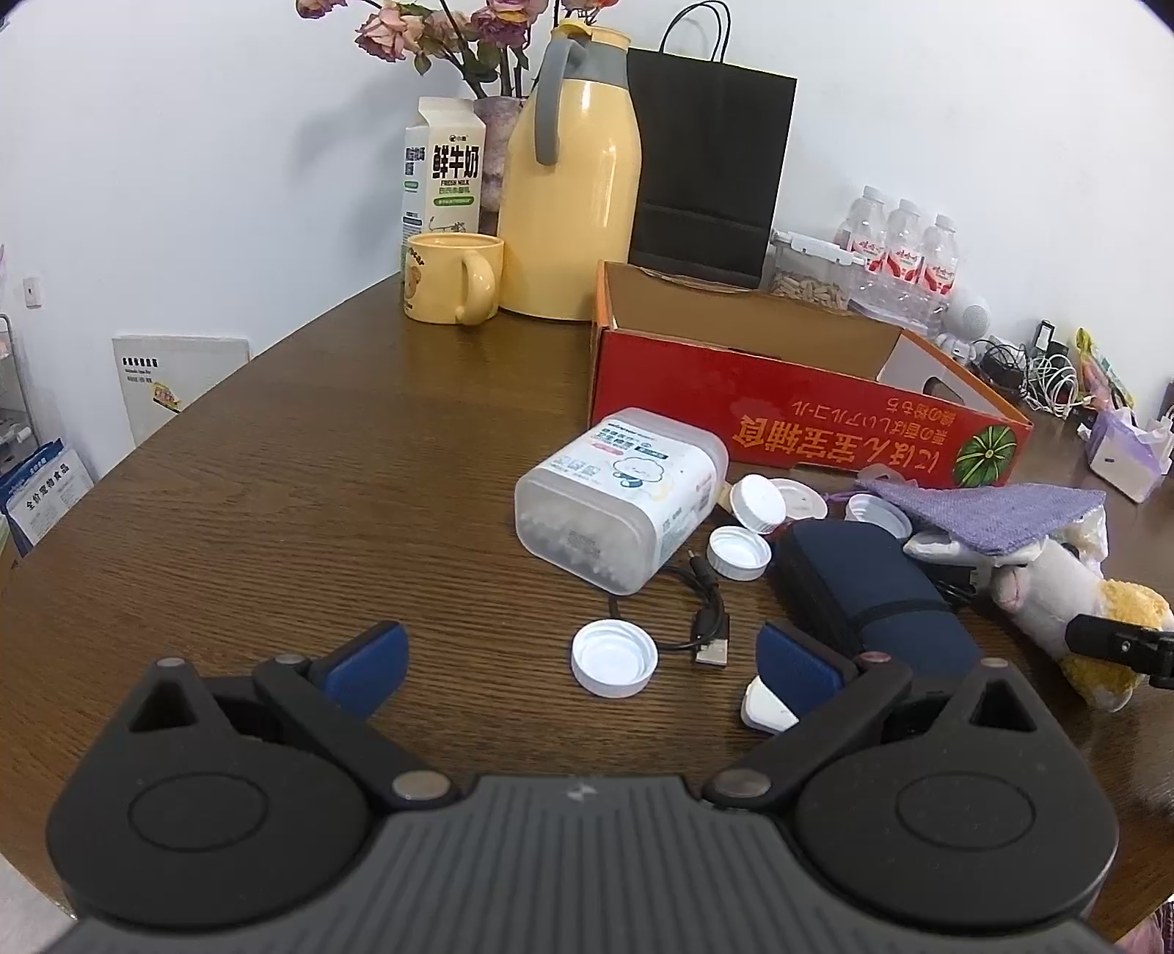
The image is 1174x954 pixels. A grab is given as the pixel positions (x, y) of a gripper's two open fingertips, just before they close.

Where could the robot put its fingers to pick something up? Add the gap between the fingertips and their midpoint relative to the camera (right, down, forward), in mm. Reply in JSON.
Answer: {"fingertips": [[542, 647], [680, 682]], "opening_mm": 52, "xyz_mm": [10, 64, 192]}

